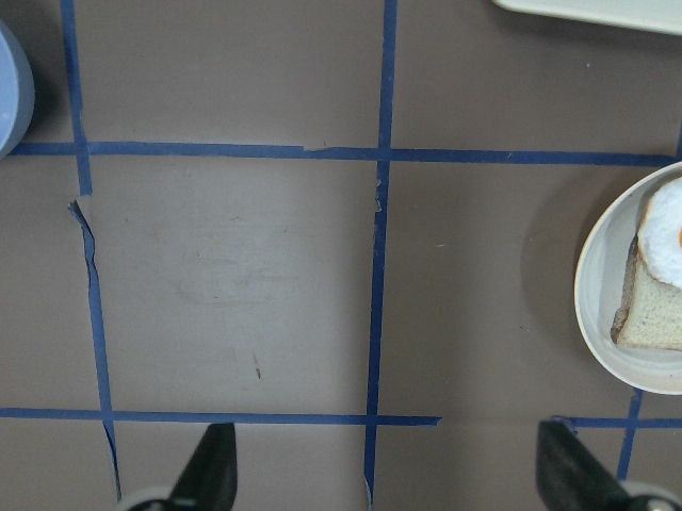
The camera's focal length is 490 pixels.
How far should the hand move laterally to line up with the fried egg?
23.2 centimetres right
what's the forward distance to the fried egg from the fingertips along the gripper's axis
23.4 centimetres
